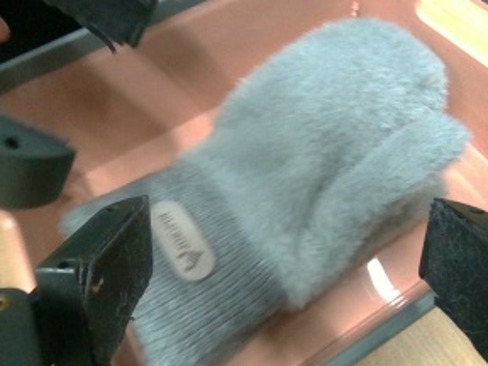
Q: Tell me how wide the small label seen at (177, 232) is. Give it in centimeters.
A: 1.6 centimeters
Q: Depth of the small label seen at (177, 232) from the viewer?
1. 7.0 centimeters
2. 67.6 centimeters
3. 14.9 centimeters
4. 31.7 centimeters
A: 3
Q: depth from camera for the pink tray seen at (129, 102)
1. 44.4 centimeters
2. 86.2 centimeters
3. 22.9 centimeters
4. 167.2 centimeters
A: 3
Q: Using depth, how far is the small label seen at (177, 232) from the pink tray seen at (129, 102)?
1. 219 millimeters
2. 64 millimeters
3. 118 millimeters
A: 3
